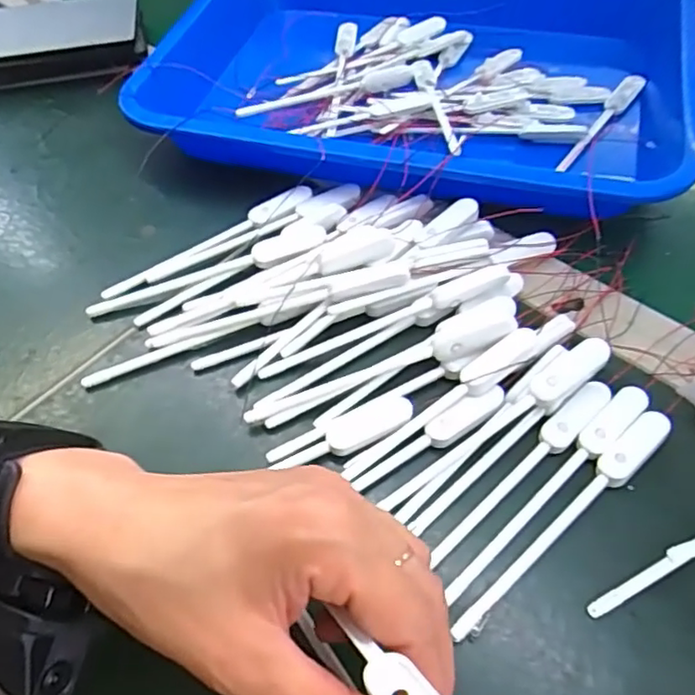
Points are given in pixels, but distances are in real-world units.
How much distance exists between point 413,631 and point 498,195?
0.860 ft

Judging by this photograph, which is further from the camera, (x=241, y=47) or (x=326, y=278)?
(x=241, y=47)

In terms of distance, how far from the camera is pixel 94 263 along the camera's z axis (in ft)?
1.299

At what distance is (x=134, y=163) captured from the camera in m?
0.456

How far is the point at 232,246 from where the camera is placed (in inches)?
15.47

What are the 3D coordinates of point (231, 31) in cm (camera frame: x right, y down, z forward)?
(-10.0, -27.1, 55.3)

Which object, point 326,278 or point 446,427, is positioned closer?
point 446,427

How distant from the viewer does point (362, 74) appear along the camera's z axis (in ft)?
1.581

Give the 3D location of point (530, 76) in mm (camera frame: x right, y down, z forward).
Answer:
(136, -201, 479)

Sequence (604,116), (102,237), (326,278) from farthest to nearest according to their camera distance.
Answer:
(604,116)
(102,237)
(326,278)

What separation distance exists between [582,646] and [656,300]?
0.199 metres

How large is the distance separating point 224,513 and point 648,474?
20.8 cm

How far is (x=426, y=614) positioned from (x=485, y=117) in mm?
356

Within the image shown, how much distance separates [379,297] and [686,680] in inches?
8.71

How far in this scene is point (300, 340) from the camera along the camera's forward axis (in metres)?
0.350

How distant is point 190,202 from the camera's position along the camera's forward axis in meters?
0.432

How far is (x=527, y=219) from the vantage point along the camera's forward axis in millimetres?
393

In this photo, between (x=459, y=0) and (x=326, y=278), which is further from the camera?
(x=459, y=0)

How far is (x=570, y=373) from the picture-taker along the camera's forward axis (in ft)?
1.025

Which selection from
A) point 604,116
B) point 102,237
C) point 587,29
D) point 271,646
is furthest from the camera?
point 587,29

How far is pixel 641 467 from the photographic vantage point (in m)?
0.303

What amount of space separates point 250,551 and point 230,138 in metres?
0.289

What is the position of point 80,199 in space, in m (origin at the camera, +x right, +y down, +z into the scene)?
(-0.180, -0.100, 0.435)
